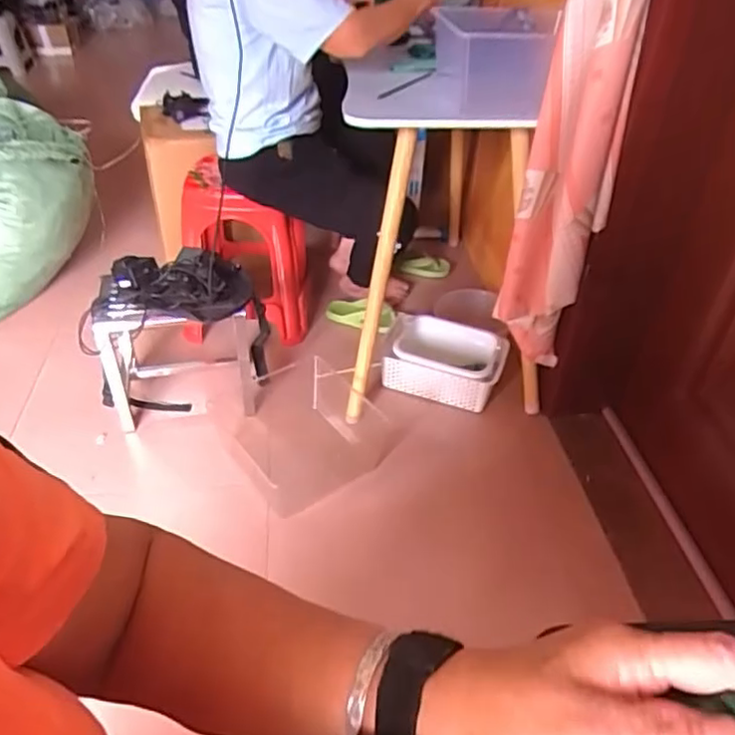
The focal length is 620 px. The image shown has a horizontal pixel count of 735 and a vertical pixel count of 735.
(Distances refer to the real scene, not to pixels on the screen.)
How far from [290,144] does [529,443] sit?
919 mm

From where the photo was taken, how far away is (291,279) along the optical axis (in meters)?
1.73

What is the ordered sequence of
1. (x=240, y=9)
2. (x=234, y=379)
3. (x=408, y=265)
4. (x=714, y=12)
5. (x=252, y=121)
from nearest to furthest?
(x=714, y=12) < (x=240, y=9) < (x=252, y=121) < (x=234, y=379) < (x=408, y=265)

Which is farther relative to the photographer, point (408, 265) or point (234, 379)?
point (408, 265)

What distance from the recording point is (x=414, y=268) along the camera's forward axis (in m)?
2.11

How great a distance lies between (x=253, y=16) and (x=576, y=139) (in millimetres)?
654

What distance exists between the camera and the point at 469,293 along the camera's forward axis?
1.84 m

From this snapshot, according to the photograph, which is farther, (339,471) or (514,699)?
(339,471)

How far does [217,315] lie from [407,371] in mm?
520

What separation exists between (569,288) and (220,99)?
2.818 feet

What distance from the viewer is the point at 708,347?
120.9 cm

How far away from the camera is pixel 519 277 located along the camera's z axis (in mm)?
1335

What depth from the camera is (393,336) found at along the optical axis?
1715mm

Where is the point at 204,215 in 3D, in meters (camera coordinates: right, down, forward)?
(-0.408, -0.380, 1.564)

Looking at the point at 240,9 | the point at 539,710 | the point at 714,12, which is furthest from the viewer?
the point at 240,9

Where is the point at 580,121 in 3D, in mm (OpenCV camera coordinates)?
(380, -440, 1115)

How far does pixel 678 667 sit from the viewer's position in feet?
0.77

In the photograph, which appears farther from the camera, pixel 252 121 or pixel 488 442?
pixel 488 442

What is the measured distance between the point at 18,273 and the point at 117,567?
1.59 meters

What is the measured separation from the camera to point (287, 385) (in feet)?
5.14

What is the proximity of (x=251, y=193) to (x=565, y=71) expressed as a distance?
0.73 m

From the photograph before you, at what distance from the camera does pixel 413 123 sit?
1160mm

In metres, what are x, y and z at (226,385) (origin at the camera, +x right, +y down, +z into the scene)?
(-0.353, 0.046, 1.563)
